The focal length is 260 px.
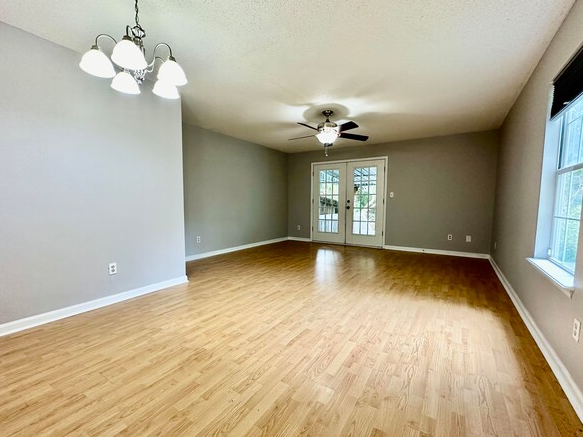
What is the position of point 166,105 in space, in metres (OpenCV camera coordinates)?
(-1.52, -1.37, 3.25)

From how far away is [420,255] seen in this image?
17.5 feet

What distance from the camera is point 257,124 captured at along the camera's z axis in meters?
4.66

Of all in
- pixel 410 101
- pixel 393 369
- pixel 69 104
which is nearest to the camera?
pixel 393 369

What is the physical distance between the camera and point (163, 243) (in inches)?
129

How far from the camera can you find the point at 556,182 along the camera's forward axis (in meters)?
2.14

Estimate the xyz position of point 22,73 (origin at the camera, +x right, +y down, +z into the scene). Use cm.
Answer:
(-220, -118, 220)

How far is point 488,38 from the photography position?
2.16m

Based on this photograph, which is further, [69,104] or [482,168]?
[482,168]

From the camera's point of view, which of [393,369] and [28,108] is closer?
[393,369]

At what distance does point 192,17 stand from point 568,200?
3.12 m

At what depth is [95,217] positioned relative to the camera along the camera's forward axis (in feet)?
8.60

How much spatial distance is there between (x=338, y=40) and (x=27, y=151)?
2.74m

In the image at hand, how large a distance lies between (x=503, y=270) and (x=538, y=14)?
2979 mm

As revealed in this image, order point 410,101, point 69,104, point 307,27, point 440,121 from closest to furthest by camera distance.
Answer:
point 307,27 < point 69,104 < point 410,101 < point 440,121

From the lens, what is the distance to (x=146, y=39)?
2269 millimetres

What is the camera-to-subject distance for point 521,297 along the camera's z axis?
2587 mm

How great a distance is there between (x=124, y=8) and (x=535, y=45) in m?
3.25

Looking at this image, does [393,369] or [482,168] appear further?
[482,168]

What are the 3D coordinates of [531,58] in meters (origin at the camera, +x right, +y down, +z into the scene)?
(2.18, -1.45, 2.42)

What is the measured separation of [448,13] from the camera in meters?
1.89

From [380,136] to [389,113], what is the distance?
4.64ft

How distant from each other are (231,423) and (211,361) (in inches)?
22.6
